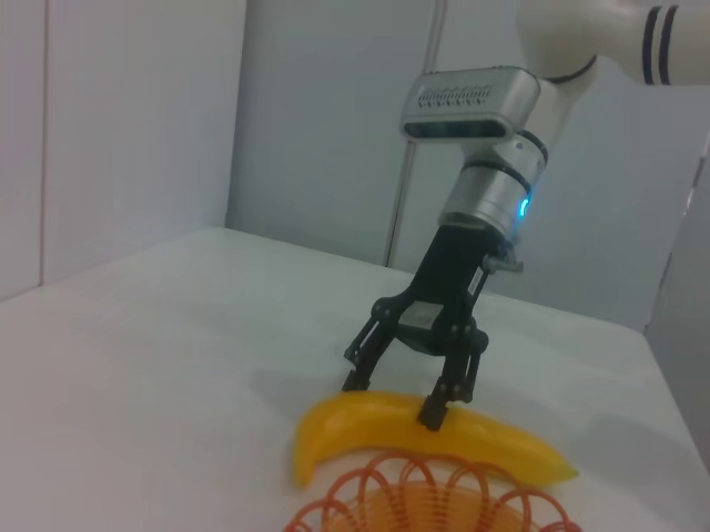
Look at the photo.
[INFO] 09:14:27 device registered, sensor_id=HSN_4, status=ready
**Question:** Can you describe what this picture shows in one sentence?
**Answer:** A robot arm with a black two-fingered gripper reaches down to a yellow banana on a white surface, with an orange woven basket in the foreground.

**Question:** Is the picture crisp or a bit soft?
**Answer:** It is a bit soft and hazy, with little fine detail.

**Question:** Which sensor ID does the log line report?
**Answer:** HSN_4

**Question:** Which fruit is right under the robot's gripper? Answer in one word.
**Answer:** Banana

**Question:** camera to the point at x=444, y=436 distance pls
Use centimeters.
**Answer:** 46.5 cm.

**Question:** When you look at this photo, can you tell me which of the two, the spot at pixel x=188, y=351 or the spot at pixel x=215, y=511, is positioned farther away from the camera that took it?
**Answer:** The spot at pixel x=188, y=351.

